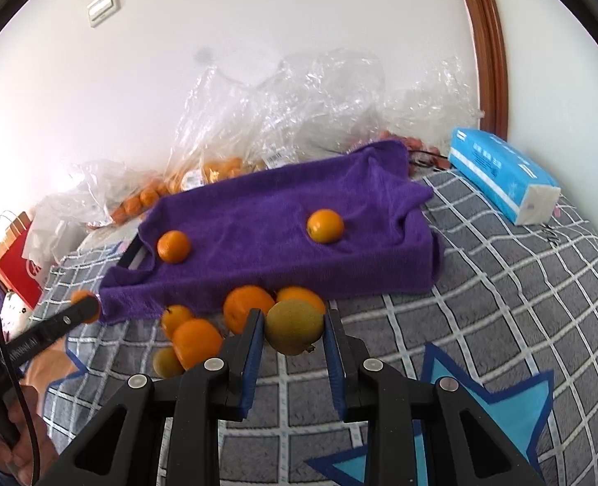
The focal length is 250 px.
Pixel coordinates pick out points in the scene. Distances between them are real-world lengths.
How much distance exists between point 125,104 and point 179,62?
158mm

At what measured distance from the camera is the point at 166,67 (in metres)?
0.374

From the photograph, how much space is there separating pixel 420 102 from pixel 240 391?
0.489 m

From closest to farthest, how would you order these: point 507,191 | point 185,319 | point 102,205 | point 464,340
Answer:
1. point 464,340
2. point 185,319
3. point 507,191
4. point 102,205

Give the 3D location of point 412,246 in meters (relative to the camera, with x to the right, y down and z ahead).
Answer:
(0.086, 0.002, 0.178)

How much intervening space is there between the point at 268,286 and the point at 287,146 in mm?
247

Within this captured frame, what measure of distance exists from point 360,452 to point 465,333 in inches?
4.19

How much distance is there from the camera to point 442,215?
255 millimetres

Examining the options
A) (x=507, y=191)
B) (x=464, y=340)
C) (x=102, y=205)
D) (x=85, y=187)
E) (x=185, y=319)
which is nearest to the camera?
(x=464, y=340)

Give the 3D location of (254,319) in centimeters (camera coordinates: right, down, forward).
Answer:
(-1.9, 3.2, 10.3)

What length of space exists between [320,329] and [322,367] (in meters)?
0.071

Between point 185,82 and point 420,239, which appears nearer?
point 420,239

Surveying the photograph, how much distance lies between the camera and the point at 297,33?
35.7 centimetres

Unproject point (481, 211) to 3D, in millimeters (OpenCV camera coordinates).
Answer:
(202, -37, 227)

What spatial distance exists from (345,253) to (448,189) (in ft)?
0.566

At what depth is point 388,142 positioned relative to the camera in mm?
330

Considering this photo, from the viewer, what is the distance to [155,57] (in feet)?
1.165

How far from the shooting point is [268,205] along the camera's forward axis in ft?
1.094

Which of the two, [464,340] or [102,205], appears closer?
[464,340]

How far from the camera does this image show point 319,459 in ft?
0.338

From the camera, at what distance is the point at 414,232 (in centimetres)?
19.9

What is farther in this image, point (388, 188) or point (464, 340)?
point (388, 188)

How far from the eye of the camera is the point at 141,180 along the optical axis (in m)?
0.437
